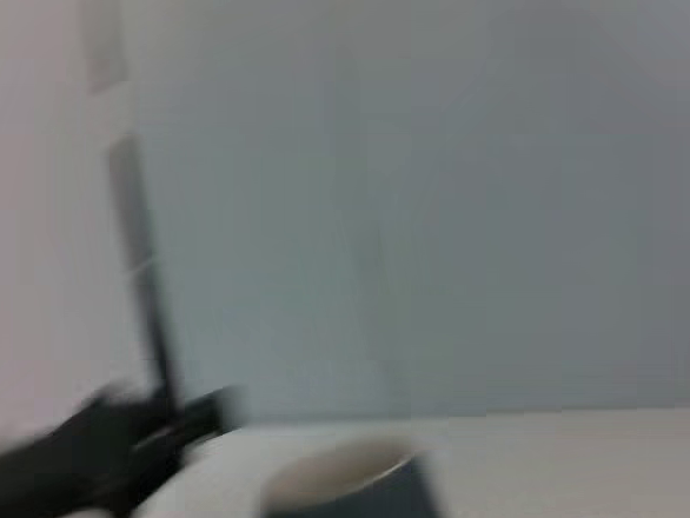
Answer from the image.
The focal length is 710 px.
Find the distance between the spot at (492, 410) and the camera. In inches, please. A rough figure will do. 27 in
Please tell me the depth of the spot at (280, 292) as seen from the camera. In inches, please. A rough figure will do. 34 in
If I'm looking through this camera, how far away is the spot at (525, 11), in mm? 620 mm
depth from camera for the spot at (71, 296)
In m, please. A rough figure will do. 0.89 m
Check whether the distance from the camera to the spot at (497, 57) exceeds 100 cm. no
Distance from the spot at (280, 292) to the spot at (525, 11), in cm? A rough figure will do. 43 cm
